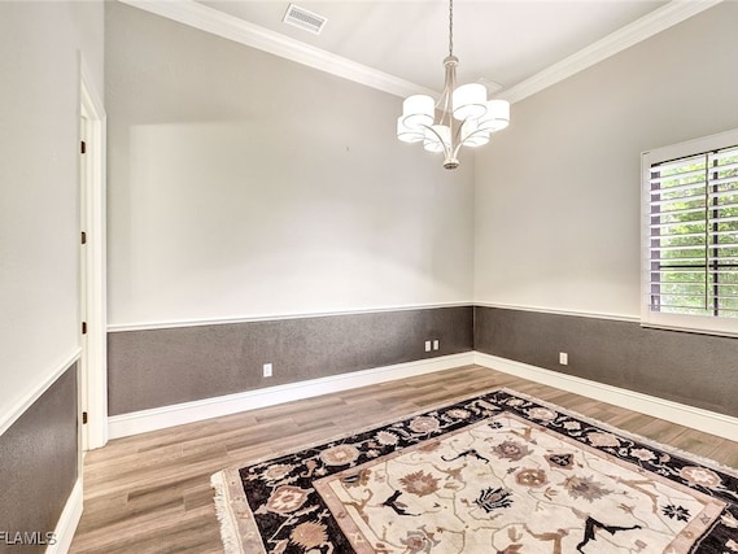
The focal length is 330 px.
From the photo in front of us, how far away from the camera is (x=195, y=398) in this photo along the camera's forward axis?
3.00 metres

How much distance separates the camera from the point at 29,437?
1.27 metres

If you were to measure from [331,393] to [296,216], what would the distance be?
1.90 meters

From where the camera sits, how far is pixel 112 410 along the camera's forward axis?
107 inches

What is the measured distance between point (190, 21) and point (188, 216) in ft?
5.54

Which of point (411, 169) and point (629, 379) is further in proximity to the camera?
point (411, 169)

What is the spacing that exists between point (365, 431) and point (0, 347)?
224 cm

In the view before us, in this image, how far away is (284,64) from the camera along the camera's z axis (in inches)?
133

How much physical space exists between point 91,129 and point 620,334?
485 cm

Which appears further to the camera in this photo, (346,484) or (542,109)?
(542,109)

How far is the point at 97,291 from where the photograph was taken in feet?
8.45

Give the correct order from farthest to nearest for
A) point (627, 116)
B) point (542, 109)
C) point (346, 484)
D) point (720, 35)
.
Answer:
point (542, 109) > point (627, 116) > point (720, 35) > point (346, 484)

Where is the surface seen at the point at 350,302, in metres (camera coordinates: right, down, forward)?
(-0.20, 0.29, 3.77)

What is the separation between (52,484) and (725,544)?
10.1 feet

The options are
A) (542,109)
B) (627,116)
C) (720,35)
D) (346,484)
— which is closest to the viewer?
(346,484)

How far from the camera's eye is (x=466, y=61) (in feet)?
11.8

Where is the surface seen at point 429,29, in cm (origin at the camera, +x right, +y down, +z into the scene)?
(58, -233, 312)

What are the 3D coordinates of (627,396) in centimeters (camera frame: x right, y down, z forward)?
(250, 115, 313)

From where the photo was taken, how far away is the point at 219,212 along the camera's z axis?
10.0 feet

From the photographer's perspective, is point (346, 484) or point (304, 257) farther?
point (304, 257)

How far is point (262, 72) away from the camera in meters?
3.28

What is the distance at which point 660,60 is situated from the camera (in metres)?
2.90

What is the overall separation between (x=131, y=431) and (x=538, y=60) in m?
5.27
